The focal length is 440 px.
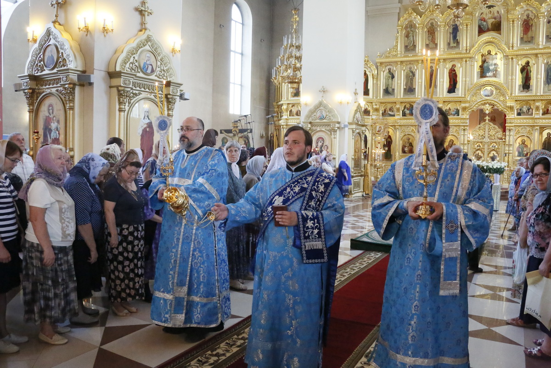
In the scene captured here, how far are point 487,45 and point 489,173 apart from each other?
35.4ft

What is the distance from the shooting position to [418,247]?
2648mm

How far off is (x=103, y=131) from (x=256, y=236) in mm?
5022

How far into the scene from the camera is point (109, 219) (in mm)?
4055

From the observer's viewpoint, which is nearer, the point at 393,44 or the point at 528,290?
the point at 528,290

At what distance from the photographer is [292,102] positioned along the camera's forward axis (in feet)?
66.4

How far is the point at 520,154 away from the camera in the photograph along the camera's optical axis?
1998 centimetres

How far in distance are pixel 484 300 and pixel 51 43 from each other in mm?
8996

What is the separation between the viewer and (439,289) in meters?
2.61

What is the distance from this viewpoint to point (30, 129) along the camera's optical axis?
966 centimetres

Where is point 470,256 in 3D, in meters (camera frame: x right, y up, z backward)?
(2.79, -1.04, -6.28)

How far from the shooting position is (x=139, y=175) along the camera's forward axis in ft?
16.8

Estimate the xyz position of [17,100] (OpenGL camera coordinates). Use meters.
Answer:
(-7.14, 2.32, -12.16)

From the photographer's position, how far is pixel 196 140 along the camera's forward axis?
3684 millimetres

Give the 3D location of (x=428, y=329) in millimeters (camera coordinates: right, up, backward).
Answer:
(891, -845, -2568)

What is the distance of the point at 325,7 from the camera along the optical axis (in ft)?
56.5

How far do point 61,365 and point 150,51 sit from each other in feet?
25.4

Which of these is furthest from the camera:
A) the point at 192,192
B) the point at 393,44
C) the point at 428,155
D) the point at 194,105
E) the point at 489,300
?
the point at 393,44

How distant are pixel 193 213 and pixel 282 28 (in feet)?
65.9

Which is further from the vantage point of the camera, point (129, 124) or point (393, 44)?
point (393, 44)

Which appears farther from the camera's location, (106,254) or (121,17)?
(121,17)

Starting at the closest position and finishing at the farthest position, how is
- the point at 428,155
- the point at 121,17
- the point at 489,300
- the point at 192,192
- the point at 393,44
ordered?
the point at 428,155, the point at 192,192, the point at 489,300, the point at 121,17, the point at 393,44

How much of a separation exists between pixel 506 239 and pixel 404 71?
14.7 m
